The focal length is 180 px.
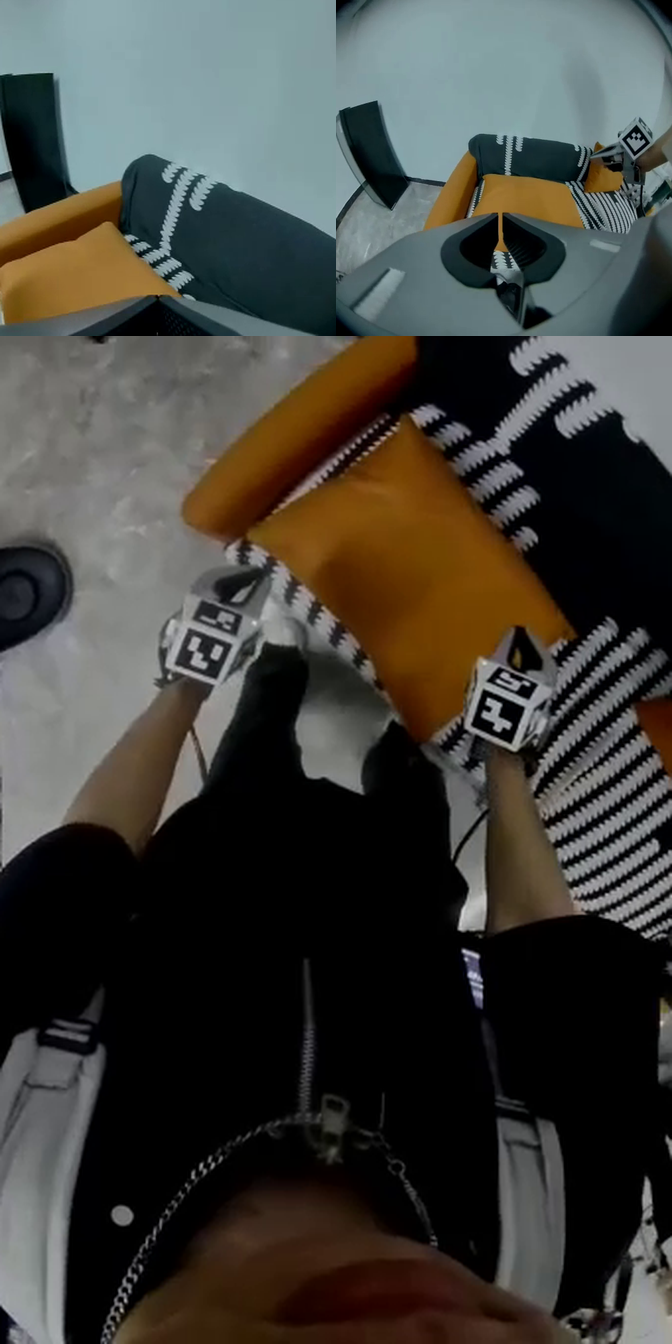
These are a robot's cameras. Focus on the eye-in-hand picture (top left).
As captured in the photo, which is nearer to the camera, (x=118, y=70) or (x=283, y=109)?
(x=283, y=109)

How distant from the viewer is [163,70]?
0.600m

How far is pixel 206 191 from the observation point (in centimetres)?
50.8

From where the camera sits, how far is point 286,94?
387 mm

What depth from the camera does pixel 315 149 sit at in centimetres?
36.4

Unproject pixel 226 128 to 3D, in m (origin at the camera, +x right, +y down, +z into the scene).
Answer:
(0.164, -0.117, 0.505)

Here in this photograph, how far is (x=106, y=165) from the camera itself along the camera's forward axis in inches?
36.03

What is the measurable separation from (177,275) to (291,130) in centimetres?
52.0

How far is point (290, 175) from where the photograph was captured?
411mm

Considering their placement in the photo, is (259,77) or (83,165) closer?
(259,77)

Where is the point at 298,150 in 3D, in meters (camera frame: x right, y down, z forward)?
(0.315, -0.058, 0.391)

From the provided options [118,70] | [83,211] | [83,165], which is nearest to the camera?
[83,211]

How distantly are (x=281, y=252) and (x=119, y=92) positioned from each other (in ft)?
2.691

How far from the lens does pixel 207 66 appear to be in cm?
50.0

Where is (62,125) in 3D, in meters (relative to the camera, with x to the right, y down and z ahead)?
(-0.743, -0.333, 1.190)

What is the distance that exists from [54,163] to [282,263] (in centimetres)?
152.2

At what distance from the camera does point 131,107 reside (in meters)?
0.733

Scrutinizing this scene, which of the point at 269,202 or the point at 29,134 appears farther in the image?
the point at 29,134

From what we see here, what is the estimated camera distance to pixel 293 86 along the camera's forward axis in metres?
0.374

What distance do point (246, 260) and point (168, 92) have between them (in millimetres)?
571

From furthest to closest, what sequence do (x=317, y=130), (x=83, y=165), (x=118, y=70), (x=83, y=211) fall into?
(x=83, y=165) → (x=118, y=70) → (x=83, y=211) → (x=317, y=130)

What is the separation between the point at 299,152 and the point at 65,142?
1.329 m

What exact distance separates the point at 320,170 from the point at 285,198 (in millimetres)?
113
